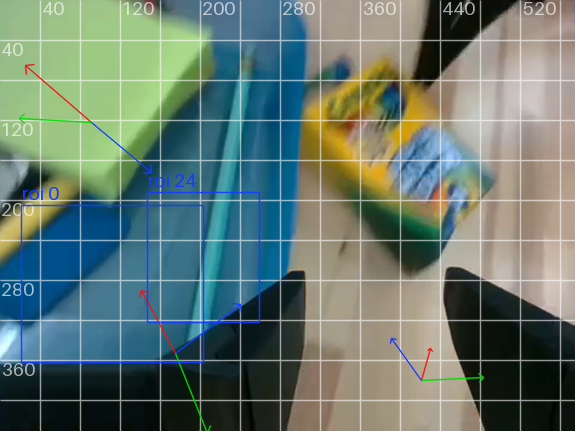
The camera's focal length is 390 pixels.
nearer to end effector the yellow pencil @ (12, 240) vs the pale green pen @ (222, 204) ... the pale green pen
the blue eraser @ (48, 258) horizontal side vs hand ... left
